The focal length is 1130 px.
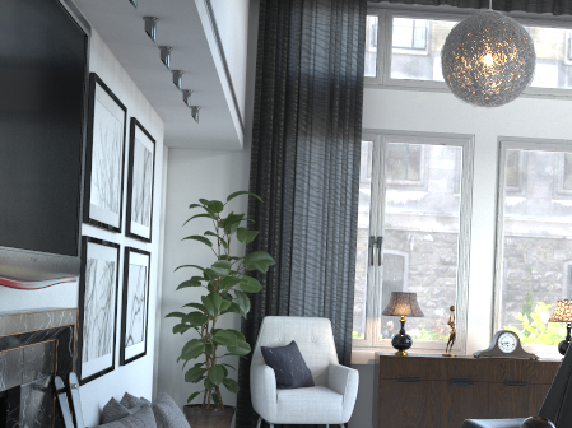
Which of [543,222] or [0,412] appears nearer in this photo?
[0,412]

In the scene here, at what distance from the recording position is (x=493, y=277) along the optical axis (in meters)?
7.49

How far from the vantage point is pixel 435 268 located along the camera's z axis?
7507 mm

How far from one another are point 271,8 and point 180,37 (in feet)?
11.2

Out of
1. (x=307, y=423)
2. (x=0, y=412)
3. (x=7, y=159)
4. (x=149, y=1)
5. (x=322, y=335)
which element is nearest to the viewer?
(x=7, y=159)

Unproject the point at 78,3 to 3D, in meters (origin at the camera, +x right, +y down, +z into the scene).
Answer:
(-0.66, -0.67, 3.74)

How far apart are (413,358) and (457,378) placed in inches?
12.1

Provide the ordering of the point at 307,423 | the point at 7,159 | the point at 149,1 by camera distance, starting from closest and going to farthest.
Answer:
the point at 7,159 < the point at 149,1 < the point at 307,423

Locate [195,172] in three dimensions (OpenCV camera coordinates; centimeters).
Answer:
(-58, -27, 753)

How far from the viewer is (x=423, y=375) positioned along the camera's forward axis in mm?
6946

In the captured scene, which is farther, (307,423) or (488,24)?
(307,423)

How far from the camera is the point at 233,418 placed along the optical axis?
742 centimetres

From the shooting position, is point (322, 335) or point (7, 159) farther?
point (322, 335)

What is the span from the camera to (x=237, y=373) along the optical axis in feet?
24.4

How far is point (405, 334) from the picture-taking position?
7075 mm

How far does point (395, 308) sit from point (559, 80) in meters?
1.99

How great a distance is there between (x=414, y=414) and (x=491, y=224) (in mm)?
1431

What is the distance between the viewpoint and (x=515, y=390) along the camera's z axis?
694cm

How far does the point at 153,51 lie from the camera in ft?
14.6

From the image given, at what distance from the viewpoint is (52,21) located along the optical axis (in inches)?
112

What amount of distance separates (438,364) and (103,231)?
311 cm

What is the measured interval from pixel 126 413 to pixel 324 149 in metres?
3.22

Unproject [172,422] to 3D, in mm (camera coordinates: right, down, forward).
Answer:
(-474, 879, 4795)
